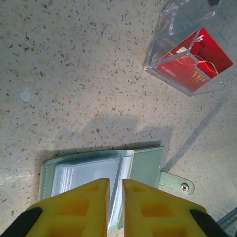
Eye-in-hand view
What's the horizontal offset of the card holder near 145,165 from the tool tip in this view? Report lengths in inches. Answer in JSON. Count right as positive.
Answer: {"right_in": 1.4}
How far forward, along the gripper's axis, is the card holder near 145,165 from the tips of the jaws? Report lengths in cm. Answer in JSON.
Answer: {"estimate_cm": 11.2}
